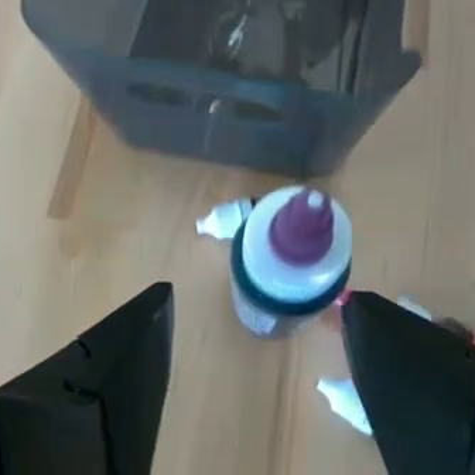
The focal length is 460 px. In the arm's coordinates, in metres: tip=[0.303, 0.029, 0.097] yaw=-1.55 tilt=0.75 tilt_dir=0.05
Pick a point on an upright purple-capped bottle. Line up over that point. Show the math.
Upright purple-capped bottle: pixel (290, 255)
Where the gripper would land: (251, 360)
Error right in the image ≈ 0.008 m
Error up in the image ≈ 0.016 m
Image right, in the arm's axes = (cos(yaw), sin(yaw)) = (cos(-1.55), sin(-1.55)) = (0.021, -1.000)
Image up, in the arm's axes = (-sin(yaw), cos(yaw)) = (1.000, 0.021)
Move = error right × image right + error up × image up = 0.008 × (0.021, -1.000) + 0.016 × (1.000, 0.021) = (0.016, -0.008) m
New position = tip + move = (0.303, 0.029) + (0.016, -0.008) = (0.319, 0.021) m
Distance to move = √(0.016² + (-0.008)²) = 0.018 m
Lined up to begin with (within 0.02 m)? 0.018 < 0.02, so yes
